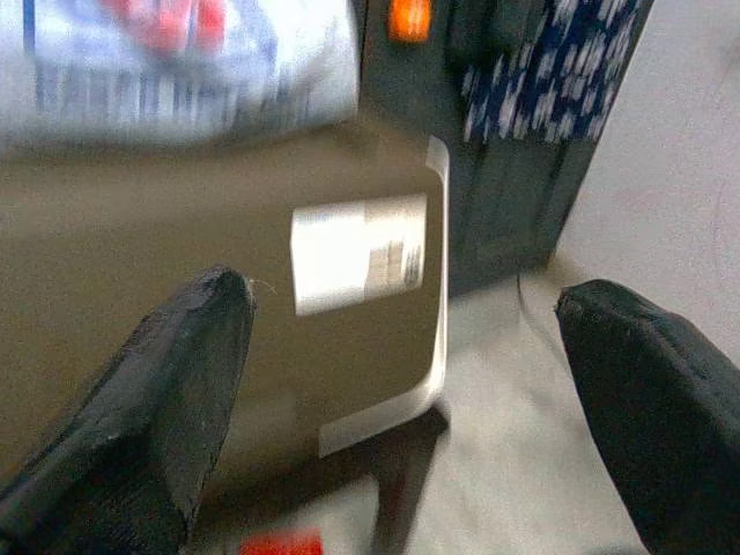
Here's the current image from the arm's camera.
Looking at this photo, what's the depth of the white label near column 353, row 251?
305 millimetres
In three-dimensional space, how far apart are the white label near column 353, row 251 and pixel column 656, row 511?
246 millimetres
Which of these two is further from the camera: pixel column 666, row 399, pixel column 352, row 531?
Pixel column 352, row 531
